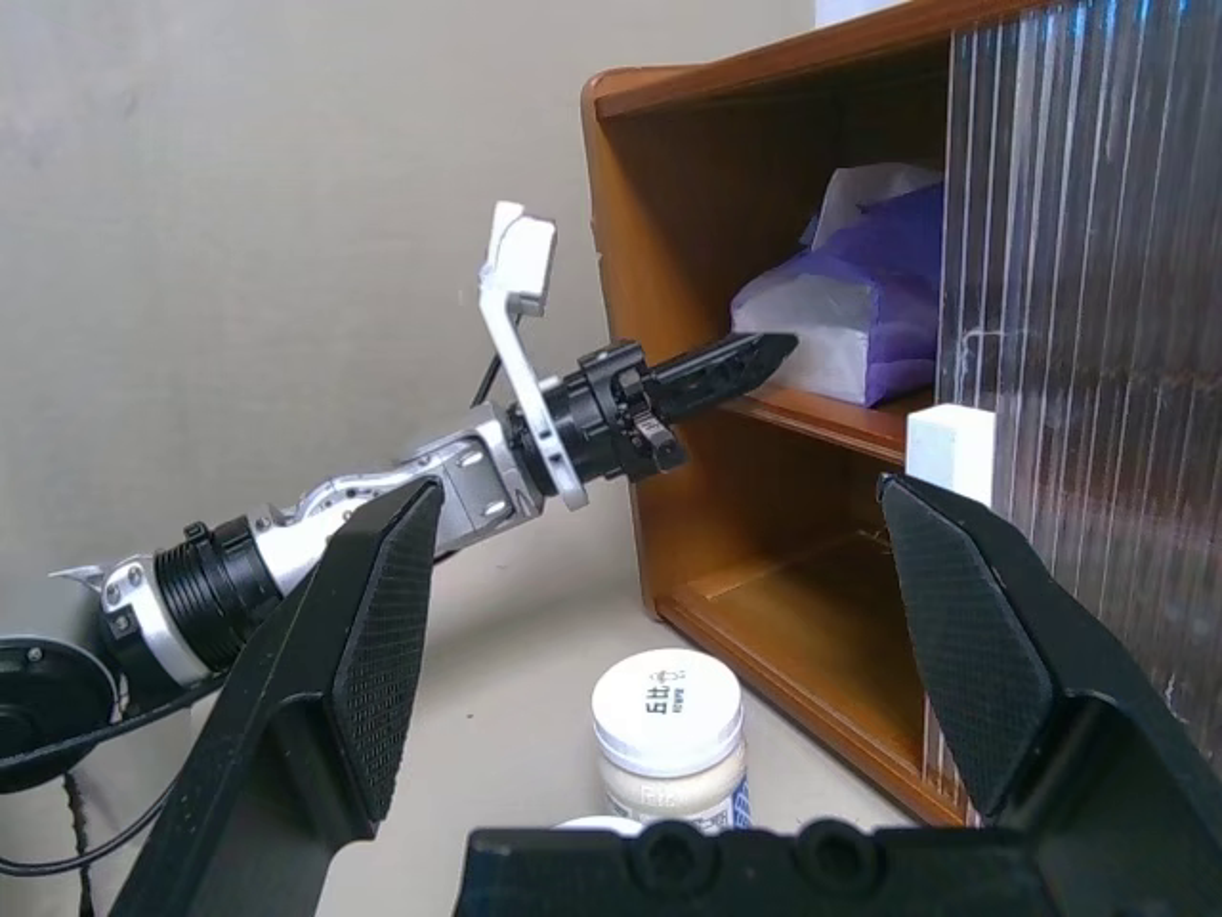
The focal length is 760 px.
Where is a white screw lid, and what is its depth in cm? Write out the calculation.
Pixel: (669, 705)
Edges: (594, 713), (741, 713)
Size in pixels = 741 - 594 = 147 px
Real size ≈ 5.0 cm
Distance = focal length * real size / size in pixels = 760 * 5.0 / 147 = 25.9 cm
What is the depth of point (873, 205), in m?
0.329
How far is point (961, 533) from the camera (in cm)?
8.7
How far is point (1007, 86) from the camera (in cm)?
19.6
